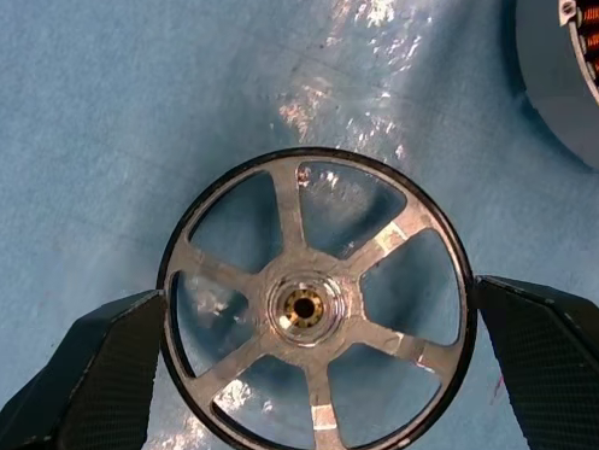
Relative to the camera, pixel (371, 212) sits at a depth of 147 millimetres.
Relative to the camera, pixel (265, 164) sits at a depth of 125 millimetres.
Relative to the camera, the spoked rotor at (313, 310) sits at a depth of 120 millimetres.
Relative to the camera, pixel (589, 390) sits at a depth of 69 millimetres.
